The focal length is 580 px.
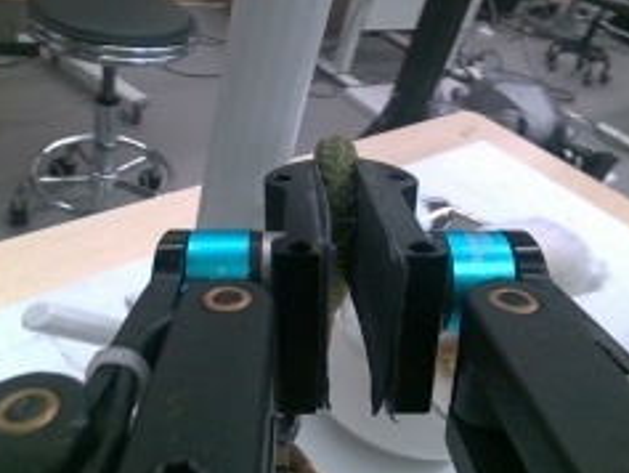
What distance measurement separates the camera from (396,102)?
150.9 centimetres

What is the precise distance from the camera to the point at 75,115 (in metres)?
1.692

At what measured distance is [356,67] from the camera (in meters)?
2.579

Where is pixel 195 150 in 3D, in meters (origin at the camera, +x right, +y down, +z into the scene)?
(-0.368, -0.265, 1.741)

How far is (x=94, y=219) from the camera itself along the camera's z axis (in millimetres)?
416

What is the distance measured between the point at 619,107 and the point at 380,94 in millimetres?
1491

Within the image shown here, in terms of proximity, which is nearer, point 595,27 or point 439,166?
point 439,166

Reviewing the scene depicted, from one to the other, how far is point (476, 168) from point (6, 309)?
476mm

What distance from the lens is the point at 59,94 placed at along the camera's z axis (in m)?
1.768

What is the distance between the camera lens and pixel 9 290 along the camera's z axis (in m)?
0.337

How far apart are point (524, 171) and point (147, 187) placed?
1036 millimetres

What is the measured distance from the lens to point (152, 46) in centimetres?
100.4

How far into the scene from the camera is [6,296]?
0.333 m

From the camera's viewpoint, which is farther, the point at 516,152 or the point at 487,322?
the point at 516,152

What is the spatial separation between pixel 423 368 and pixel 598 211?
1.991 ft

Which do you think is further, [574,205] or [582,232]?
[574,205]

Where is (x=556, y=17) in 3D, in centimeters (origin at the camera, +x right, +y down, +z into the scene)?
(160.6, -146.4, 384.4)

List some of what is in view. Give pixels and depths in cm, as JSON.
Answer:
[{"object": "round black stool", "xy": [110, 19], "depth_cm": 100.9}]
